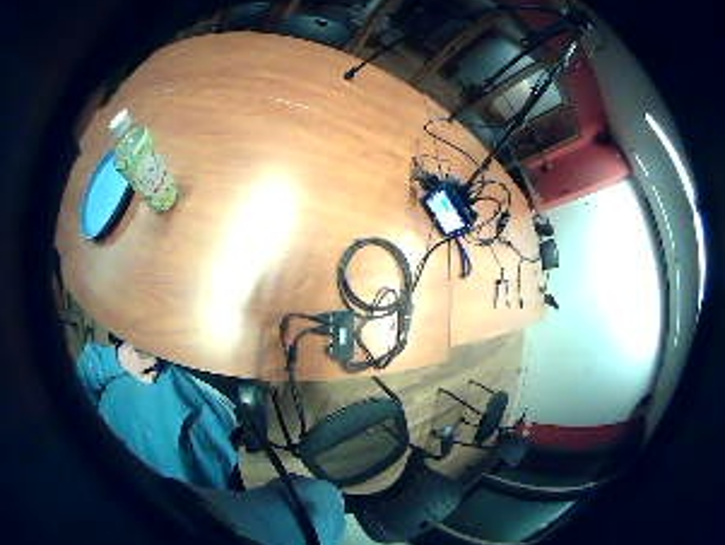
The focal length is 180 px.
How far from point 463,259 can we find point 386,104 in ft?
1.984

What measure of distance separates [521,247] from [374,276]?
2.988 feet

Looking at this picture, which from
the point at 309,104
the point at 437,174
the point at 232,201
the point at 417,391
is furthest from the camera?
the point at 417,391

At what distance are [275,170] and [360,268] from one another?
261 mm

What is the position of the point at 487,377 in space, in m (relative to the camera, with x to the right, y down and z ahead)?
(1.400, 1.229, 1.622)

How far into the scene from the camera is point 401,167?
0.448 meters

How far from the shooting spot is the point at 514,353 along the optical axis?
1848 millimetres

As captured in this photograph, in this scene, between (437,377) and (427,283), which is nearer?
(427,283)

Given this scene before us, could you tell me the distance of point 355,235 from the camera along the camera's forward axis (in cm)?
36.0

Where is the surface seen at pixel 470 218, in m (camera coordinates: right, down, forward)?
(0.268, -0.132, 0.392)

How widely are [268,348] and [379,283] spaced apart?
237mm

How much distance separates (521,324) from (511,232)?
17.52 inches

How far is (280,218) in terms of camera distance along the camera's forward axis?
30.1 centimetres

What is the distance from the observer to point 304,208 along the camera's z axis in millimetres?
322

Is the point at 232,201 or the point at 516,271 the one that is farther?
the point at 516,271

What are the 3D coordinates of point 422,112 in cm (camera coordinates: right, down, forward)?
(25.1, -68.3, 57.3)

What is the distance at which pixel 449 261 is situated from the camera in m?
0.471

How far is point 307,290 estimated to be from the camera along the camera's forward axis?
0.305 meters

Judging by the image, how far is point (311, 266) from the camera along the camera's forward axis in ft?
1.031

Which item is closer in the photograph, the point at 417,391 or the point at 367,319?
the point at 367,319

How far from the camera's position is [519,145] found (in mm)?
1477

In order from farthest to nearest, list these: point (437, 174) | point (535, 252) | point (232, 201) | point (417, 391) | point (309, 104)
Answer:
point (417, 391), point (535, 252), point (437, 174), point (309, 104), point (232, 201)

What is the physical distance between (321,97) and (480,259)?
72.7 cm
